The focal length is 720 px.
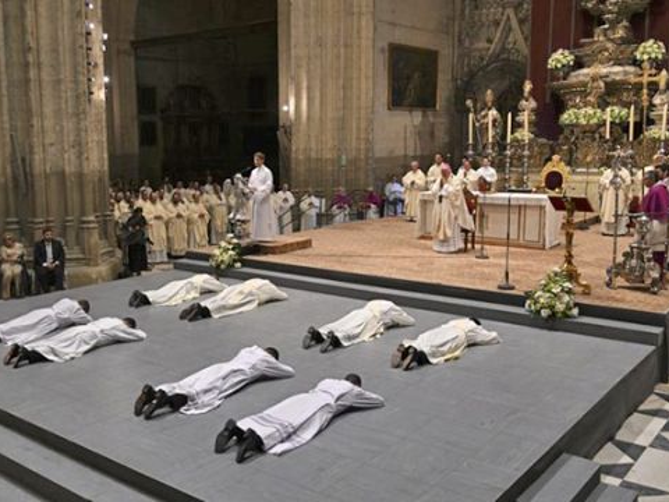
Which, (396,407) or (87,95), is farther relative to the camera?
(87,95)

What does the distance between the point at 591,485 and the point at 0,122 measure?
1084 centimetres

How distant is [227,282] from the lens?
11.5m

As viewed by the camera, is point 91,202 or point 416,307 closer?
point 416,307

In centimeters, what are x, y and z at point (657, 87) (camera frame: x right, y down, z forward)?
(752, -382, 1716)

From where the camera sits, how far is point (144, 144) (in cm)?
2564

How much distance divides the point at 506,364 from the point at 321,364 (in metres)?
1.86

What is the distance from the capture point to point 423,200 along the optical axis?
543 inches

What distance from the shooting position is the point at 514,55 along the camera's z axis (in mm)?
21791

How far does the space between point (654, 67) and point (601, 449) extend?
45.7 feet

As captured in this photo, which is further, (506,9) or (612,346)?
(506,9)

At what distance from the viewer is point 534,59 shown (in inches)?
781

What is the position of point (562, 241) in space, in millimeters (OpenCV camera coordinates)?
(4279, -170, 13761)

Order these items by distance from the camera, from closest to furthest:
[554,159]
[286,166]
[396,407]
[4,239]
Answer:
[396,407] → [4,239] → [554,159] → [286,166]

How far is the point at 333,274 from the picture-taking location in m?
10.8

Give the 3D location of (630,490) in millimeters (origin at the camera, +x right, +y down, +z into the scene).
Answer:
(2160, 1745, 5360)

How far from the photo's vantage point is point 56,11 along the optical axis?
12.2m

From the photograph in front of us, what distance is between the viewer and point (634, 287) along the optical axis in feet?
30.9

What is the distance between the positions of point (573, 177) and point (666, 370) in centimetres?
989

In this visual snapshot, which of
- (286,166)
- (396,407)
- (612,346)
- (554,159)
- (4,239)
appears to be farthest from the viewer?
(286,166)

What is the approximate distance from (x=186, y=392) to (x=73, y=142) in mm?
7904

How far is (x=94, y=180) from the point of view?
510 inches

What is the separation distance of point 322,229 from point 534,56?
8399 mm
